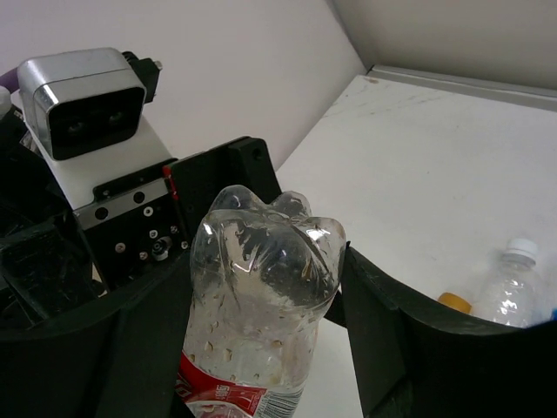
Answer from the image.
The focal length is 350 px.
Give me the difference in range between the point at (366, 151) and the point at (59, 152), the first being farther.
=> Depth difference is 48.0 centimeters.
From this vantage point, how far off is the point at (540, 128)?
=> The camera is 47.9 centimeters from the point at (540, 128).
If I'm looking through this camera, how far away is the point at (218, 366)?
=> It's 13.6 centimeters away.
Length of the straight line joining the point at (465, 185) and the point at (59, 152)?
=> 50.6 centimeters
Work out how far the point at (298, 269) is from the camera's viewpoint.
=> About 12.3 centimeters from the camera.
Which lies at the greater depth: the point at (491, 81) or the point at (465, 185)?
=> The farther one is the point at (491, 81).
